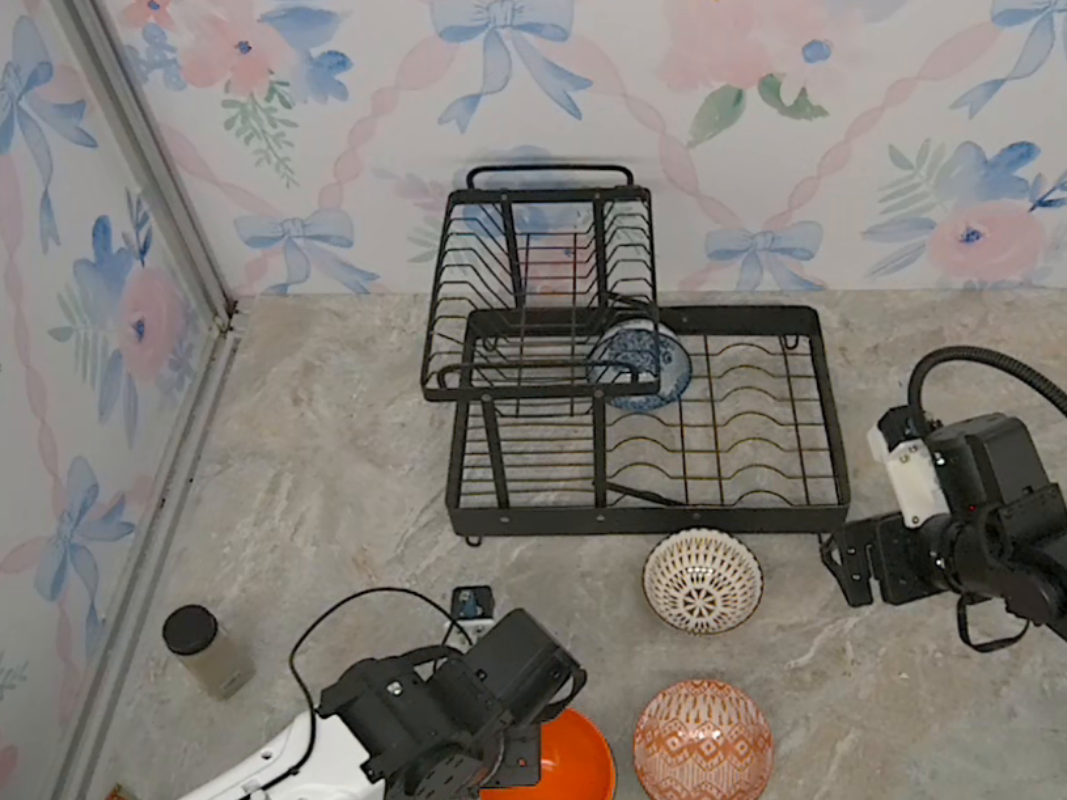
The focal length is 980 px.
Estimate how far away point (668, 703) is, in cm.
84.6
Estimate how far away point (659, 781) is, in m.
0.83
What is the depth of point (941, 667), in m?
0.93
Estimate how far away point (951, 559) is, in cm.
70.0
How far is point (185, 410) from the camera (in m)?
1.19
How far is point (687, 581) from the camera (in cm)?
96.8
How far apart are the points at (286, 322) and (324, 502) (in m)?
0.28
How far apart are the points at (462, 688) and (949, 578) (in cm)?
35.4
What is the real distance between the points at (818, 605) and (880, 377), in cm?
31.8
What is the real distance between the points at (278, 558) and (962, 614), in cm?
66.6
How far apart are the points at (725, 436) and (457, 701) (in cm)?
54.5
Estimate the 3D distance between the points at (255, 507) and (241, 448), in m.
0.09
